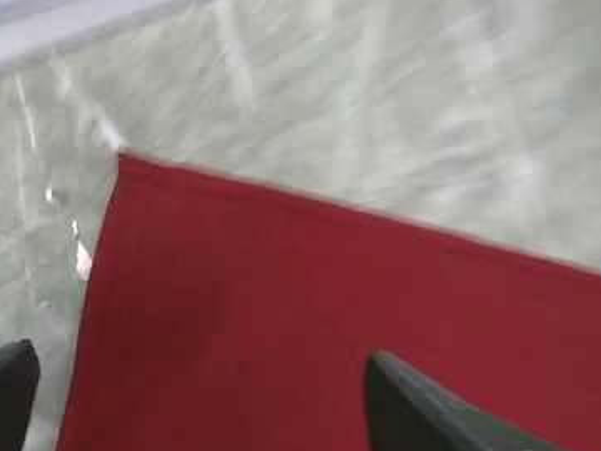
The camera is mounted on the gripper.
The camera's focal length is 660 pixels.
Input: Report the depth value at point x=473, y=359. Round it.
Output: It's roughly 33 cm from the lens.
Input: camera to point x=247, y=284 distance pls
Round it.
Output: It's 29 cm away.
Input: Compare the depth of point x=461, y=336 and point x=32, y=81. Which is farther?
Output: I think point x=461, y=336.
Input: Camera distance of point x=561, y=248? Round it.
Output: The depth is 37 cm.
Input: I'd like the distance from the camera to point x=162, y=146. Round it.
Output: Roughly 29 cm.
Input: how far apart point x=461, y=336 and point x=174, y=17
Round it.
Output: approx 21 cm
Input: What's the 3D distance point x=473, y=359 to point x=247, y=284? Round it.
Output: Approximately 12 cm.
